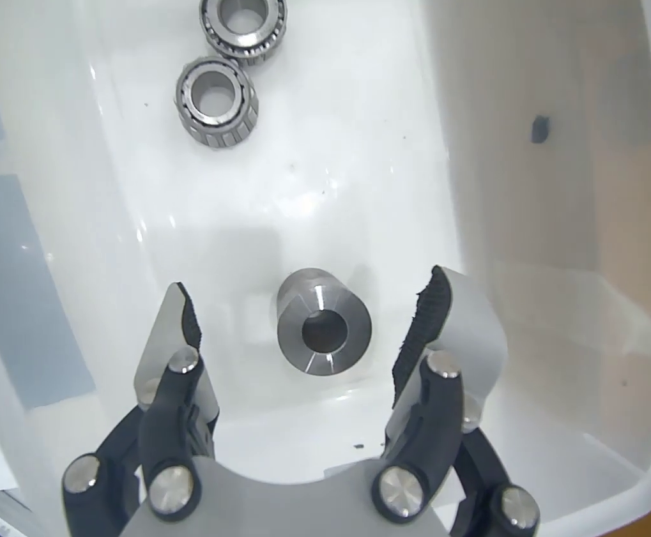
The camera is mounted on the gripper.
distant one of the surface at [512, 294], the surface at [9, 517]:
the surface at [9, 517]
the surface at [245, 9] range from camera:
5.4 inches
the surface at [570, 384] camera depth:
5.0 inches
